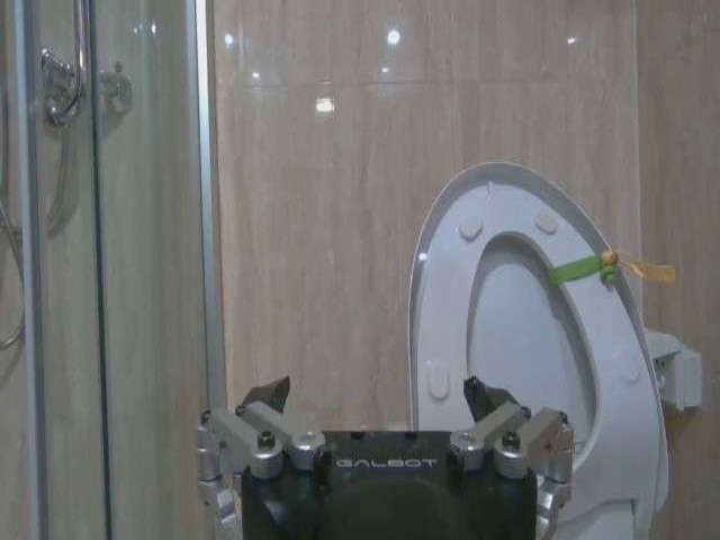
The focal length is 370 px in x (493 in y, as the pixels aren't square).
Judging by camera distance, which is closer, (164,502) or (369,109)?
(164,502)

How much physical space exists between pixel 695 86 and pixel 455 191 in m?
0.635

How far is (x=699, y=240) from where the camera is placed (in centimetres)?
79.4

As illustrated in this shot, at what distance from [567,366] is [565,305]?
0.077 metres

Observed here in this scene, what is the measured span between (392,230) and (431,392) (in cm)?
42.0

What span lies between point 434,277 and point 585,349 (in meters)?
0.267

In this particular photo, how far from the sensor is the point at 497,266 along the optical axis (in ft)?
2.098

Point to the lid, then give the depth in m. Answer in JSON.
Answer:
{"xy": [441, 281], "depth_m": 0.599}

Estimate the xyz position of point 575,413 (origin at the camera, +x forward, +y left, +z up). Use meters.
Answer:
(0.609, -0.353, -0.173)

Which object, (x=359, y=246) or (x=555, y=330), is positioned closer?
(x=555, y=330)

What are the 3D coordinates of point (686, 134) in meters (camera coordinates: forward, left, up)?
(0.822, -0.729, 0.240)

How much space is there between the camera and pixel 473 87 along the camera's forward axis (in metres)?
0.940

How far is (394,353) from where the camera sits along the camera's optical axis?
908 millimetres

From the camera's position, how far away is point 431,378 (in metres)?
0.561

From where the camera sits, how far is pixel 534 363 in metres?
0.626

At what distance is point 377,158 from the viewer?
3.019ft

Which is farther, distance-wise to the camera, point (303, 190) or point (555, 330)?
point (303, 190)

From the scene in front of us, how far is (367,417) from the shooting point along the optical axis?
2.988 ft
